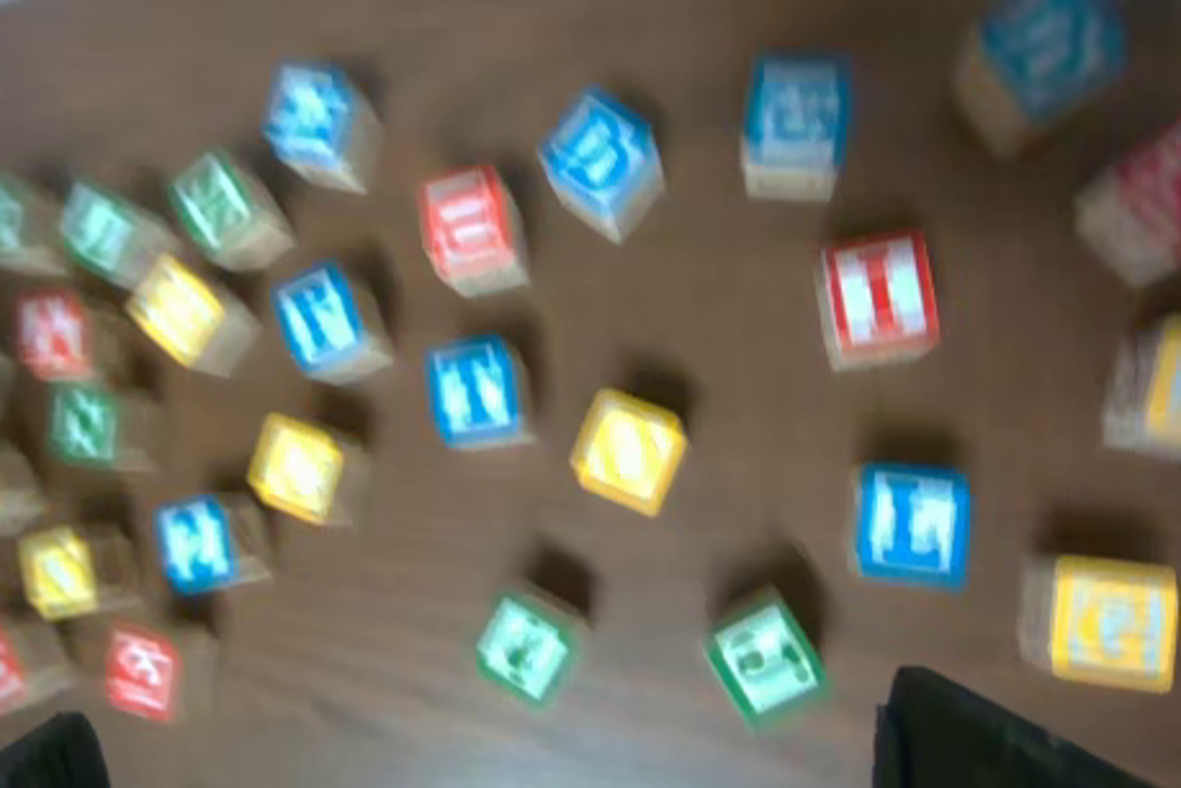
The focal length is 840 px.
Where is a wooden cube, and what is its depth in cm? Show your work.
Location: (466, 207)
Edges: (457, 174), (486, 292)
Size in the image = sqrt((486 - 457)^2 + (292 - 174)^2) = 122 px
Physical size: about 4.4 cm
Distance = focal length * physical size / size in the image = 840 * 4.4 / 122 = 30.3 cm
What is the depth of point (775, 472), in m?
0.30
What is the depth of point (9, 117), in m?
0.42
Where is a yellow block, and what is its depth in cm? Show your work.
Location: (634, 441)
Edges: (583, 432), (676, 470)
Size in the image = sqrt((676 - 583)^2 + (470 - 432)^2) = 100 px
Physical size: about 3.4 cm
Distance = focal length * physical size / size in the image = 840 * 3.4 / 100 = 28.6 cm
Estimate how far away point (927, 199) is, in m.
0.29
